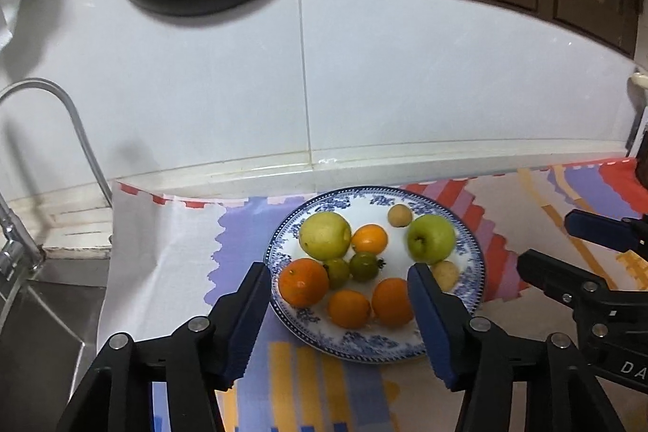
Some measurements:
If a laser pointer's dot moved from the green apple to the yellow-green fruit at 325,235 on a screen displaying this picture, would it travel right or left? Left
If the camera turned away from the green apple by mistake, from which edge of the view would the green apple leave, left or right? Right
